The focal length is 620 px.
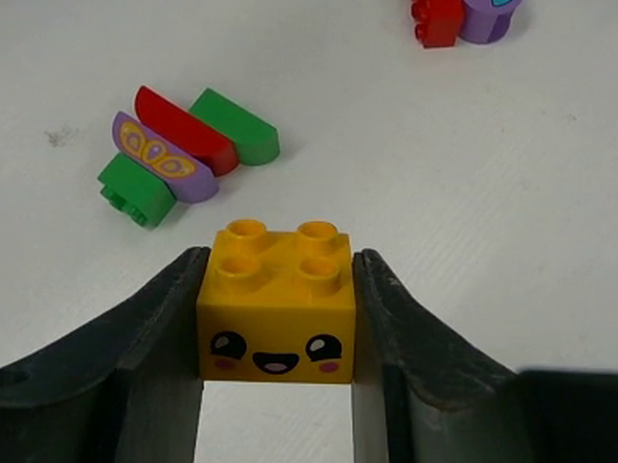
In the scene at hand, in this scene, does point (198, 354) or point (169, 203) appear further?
point (169, 203)

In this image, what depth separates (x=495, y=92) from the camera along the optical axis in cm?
36.6

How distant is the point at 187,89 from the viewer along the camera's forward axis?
1.214 ft

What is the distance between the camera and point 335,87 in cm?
36.9

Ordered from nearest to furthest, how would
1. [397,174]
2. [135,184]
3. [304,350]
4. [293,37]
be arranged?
[304,350] → [135,184] → [397,174] → [293,37]

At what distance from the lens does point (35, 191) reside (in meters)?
0.352

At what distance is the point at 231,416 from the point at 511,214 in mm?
185

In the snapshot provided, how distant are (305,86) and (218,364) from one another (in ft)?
0.886

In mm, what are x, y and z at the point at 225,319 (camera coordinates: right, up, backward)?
(-16, -17, -119)

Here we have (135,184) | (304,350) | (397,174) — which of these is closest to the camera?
(304,350)

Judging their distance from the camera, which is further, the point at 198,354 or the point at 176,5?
the point at 176,5

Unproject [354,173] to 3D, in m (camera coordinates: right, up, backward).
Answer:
(0.026, 0.034, -0.352)

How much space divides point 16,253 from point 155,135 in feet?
0.342

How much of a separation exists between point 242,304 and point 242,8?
0.312 metres

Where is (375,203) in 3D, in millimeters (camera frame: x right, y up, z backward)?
(37, 16, -347)

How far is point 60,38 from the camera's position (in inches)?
15.06

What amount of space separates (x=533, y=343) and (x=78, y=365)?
286 mm

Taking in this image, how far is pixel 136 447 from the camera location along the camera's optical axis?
82 millimetres

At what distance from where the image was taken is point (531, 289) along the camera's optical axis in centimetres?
33.2

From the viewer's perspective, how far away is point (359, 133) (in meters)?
0.360

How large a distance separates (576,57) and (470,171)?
103 millimetres

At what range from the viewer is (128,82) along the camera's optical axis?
372mm

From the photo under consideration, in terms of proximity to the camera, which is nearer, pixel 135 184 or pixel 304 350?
pixel 304 350
